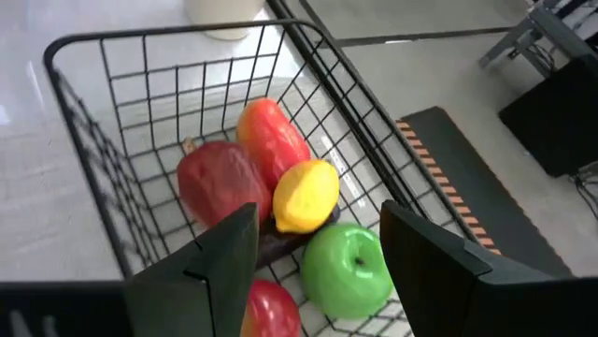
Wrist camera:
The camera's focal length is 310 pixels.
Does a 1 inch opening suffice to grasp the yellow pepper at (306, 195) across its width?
nope
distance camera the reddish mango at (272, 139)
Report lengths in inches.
Estimated at 11.2 inches.
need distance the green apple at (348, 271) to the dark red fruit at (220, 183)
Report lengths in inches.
roughly 4.8 inches
